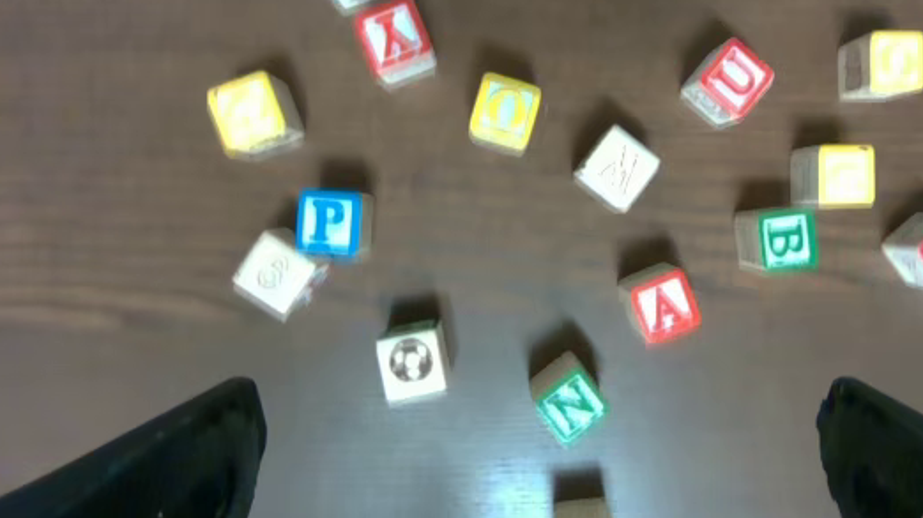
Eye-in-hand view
1. Calling sorted(objects, key=lambda o: o.y) on pixel coordinates with y pointing down, which is last, the cube at <503, 121> or the soccer-ball block at <412, 352>?
the soccer-ball block
2. If a loop walks image rows from top to bottom, which of the cube at <503, 121> or the soccer-ball block at <412, 352> does it hit last?
the soccer-ball block
